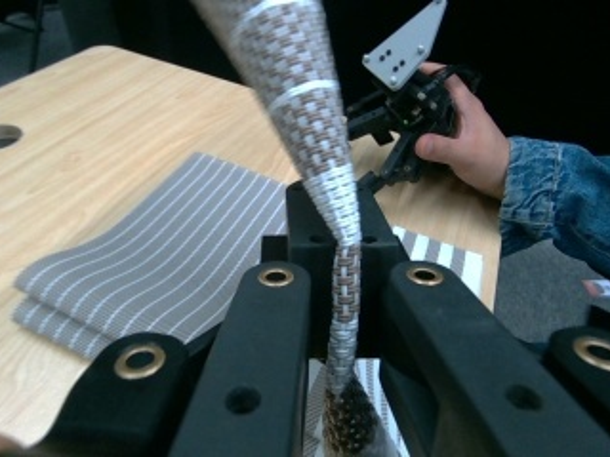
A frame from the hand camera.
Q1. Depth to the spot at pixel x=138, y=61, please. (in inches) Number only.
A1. 23.2

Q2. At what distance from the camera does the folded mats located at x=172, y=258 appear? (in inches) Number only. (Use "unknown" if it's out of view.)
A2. 13.4

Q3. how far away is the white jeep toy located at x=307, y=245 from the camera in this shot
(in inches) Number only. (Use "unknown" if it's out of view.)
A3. unknown

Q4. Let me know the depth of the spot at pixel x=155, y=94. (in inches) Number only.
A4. 21.0

